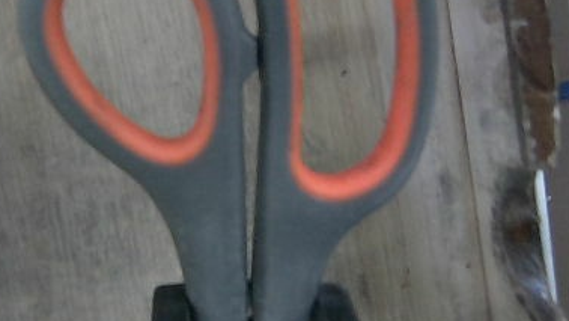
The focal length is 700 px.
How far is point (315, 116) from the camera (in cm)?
22.4
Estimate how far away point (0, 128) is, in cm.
22.1
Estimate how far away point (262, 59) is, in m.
0.135
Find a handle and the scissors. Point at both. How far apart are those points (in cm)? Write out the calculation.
Handle: at (309, 207), depth ≈ 13.9 cm
Scissors: at (249, 317), depth ≈ 14.8 cm
Gap in the image plane ≈ 2.7 cm
Depth gap = 14.8 - 13.9 = 0.9 cm
Distance = √(gap in the image plane² + depth gap²) = √(2.7² + 0.9²) = 2.8 cm
